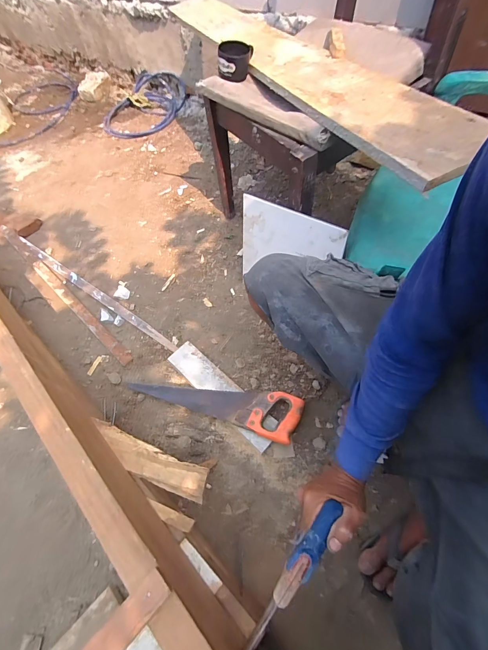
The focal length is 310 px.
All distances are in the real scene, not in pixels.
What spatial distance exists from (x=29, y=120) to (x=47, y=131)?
0.233 m

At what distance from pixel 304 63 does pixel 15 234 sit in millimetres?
1147

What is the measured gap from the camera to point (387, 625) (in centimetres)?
57.7

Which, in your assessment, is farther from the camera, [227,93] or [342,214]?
[342,214]

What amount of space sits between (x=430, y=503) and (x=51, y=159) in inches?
72.37

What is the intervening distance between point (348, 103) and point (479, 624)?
777mm

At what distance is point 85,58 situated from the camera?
1616 mm

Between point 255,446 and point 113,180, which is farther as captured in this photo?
point 113,180

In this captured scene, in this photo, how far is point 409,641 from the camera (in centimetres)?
46.4

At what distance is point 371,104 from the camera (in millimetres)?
559

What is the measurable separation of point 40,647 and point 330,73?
1.273 m

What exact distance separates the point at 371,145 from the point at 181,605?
70.5cm

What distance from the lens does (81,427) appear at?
1.827ft

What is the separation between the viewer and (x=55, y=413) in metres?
0.535

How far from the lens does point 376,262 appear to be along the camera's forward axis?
2.122ft

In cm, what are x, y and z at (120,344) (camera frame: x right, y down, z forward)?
(-37.4, 5.2, 92.3)

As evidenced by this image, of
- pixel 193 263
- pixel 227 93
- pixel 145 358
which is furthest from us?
pixel 193 263

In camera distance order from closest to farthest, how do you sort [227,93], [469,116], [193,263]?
[469,116] < [227,93] < [193,263]

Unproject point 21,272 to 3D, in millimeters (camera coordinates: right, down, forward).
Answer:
(-802, -193, 1071)

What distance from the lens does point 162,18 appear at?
122.6 centimetres

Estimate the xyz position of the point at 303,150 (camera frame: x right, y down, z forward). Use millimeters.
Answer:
(116, -355, 618)

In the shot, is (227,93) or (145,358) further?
(145,358)

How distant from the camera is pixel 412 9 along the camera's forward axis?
885mm
